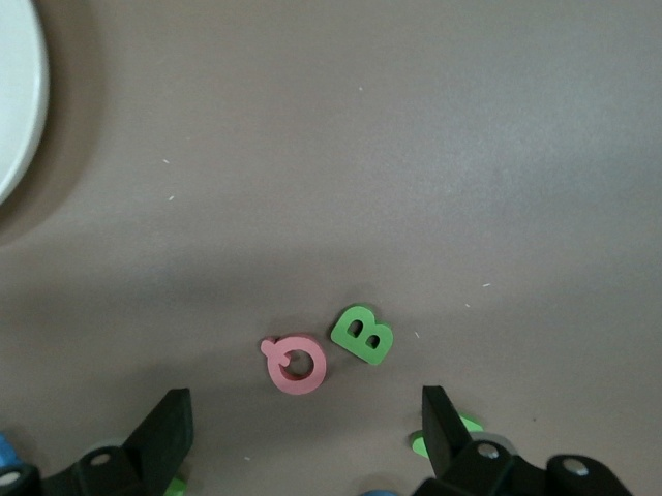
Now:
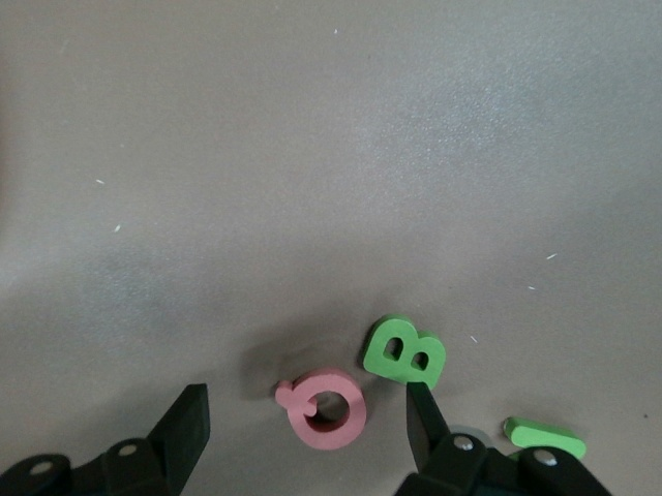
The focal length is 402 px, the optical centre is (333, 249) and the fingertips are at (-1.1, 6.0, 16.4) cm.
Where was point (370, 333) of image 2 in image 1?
[340, 313]
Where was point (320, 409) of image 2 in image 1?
[292, 362]
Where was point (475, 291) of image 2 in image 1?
[424, 299]
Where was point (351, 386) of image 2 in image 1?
[318, 350]
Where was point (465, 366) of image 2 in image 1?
[407, 353]
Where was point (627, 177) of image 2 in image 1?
[553, 238]
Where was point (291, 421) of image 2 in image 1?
[269, 367]
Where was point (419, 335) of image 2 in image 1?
[376, 322]
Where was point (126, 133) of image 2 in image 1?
[193, 130]
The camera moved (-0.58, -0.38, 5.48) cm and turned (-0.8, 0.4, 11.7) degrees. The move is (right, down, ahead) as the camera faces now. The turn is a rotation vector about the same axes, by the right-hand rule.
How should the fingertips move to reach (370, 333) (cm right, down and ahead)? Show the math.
Same point in image 1: (340, 313)
Lens distortion: small
With the camera's turn undone = (340, 313) rotated by (0.8, -0.4, -11.7) degrees = (349, 305)
Disparity in y = 305 - 333 = -28 px
Pixels from centre = 305 - 249 = 56 px
Depth = (focal length * move down - pixels from centre * move ahead) / disparity = (402 * (-0.38) - 56 * 5.48) / (-28) = (-152.76 - 306.88) / (-28) = -459.64 / (-28) = 16.4 cm
Right of the camera = (x - centre x) * depth / focal length = (370 - 333) * 16.4 / 402 = 1.5 cm
Down from the camera = (y - centre y) * depth / focal length = (333 - 249) * 16.4 / 402 = 3.4 cm
Offset = (right, down, depth) - fingertips = (1.5, 3.4, 16.4) - (-1.1, 6.0, 16.4) = (2.6, -2.6, 0.0) cm
Between the fingers? no
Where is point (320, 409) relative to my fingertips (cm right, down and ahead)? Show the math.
Same point in image 1: (292, 362)
Lens distortion: small
With the camera's turn undone = (292, 362) rotated by (0.8, -0.4, -11.7) degrees = (312, 362)
Disparity in y = 362 - 409 = -47 px
Pixels from centre = 362 - 249 = 113 px
Depth = (focal length * move down - pixels from centre * move ahead) / disparity = (402 * (-0.38) - 113 * 5.48) / (-47) = (-152.76 - 619.24) / (-47) = -772 / (-47) = 16.4 cm
Right of the camera = (x - centre x) * depth / focal length = (320 - 333) * 16.4 / 402 = -0.5 cm
Down from the camera = (y - centre y) * depth / focal length = (409 - 249) * 16.4 / 402 = 6.5 cm
Offset = (right, down, depth) - fingertips = (-0.5, 6.5, 16.4) - (-1.1, 6.0, 16.4) = (0.6, 0.5, 0.0) cm
Between the fingers? yes
